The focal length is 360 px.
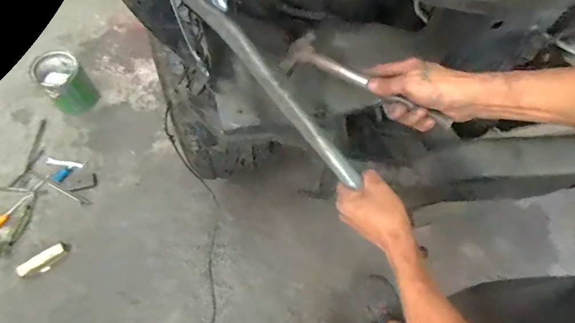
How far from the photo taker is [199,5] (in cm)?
47.7

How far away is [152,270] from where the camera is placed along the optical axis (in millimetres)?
1242

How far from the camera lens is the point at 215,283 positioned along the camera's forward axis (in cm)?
124.0

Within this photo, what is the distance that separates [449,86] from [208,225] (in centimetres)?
104.2

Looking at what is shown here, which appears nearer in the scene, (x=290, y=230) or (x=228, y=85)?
(x=228, y=85)

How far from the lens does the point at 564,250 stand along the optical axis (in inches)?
52.50

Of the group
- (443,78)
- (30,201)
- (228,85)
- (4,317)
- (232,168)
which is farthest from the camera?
(30,201)

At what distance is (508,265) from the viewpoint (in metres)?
1.337

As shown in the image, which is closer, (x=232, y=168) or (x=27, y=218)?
(x=232, y=168)

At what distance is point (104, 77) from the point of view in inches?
60.26

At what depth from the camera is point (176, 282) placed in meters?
1.232

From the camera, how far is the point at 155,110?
1461mm

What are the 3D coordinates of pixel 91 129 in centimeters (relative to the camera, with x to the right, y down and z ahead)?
(-77.9, -12.6, 144.6)

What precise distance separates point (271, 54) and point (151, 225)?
0.901 meters

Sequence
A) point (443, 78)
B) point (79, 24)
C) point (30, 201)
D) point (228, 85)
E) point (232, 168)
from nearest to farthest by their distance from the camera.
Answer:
point (443, 78), point (228, 85), point (232, 168), point (30, 201), point (79, 24)

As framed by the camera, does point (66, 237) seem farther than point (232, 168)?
Yes

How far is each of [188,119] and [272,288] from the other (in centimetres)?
72.9

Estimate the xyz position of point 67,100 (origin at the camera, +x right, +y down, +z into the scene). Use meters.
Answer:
(-0.824, -0.230, 1.362)

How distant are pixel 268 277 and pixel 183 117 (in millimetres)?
716

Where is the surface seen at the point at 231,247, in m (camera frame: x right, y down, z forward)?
(-0.196, 0.305, 1.279)

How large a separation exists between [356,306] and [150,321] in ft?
2.217

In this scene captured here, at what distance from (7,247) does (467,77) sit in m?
1.487

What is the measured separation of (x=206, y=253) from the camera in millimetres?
1266
